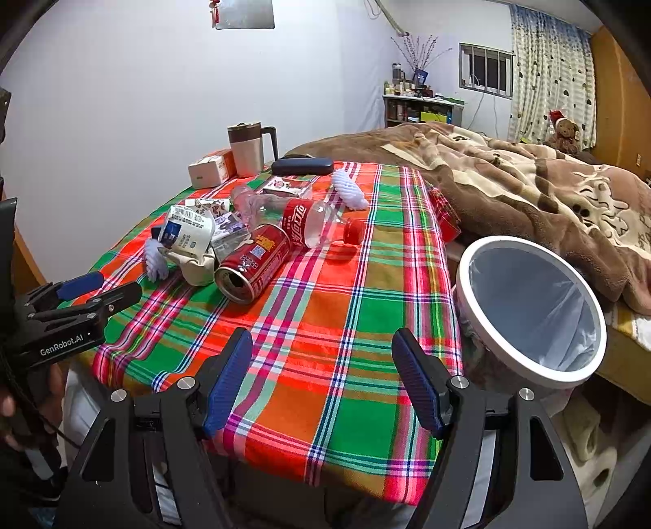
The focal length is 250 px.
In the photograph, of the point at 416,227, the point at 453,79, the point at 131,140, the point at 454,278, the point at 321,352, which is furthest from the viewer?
the point at 453,79

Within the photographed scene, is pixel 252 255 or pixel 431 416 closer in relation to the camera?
pixel 431 416

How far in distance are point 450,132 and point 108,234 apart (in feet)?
6.26

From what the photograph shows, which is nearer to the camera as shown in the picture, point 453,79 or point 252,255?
point 252,255

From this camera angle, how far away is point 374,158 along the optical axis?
664 mm

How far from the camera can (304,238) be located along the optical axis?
296 mm

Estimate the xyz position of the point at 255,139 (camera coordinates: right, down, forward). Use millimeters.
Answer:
(-153, -319, 536)

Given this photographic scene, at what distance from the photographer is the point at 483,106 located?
1.65 metres

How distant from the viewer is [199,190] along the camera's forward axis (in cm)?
55.2

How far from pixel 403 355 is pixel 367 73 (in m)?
2.37

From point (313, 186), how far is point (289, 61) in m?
1.30

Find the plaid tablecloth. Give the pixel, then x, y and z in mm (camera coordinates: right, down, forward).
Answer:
(338, 309), at (19, 37, 240)

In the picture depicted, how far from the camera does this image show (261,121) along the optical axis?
1.22 meters

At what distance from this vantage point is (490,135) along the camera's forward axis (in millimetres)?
1761

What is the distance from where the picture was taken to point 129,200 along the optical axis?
0.85 m

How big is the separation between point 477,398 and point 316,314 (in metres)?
0.18

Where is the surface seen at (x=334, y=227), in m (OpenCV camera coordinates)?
(0.022, -0.062, 0.354)

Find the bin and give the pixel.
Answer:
[529,374]

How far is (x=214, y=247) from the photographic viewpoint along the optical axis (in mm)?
289
